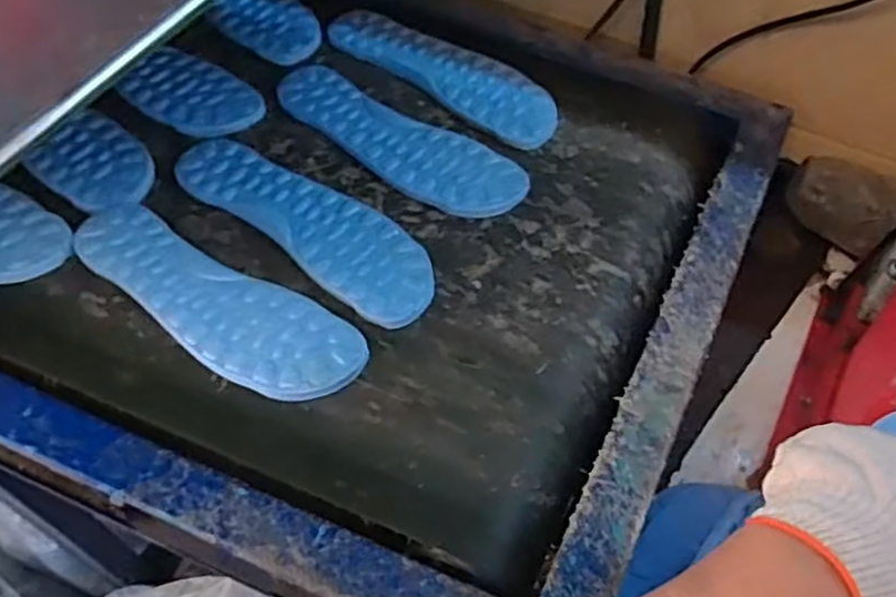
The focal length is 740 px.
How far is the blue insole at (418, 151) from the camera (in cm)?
66.2
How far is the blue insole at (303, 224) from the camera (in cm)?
60.4
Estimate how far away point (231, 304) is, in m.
0.549
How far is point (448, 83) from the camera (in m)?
0.708
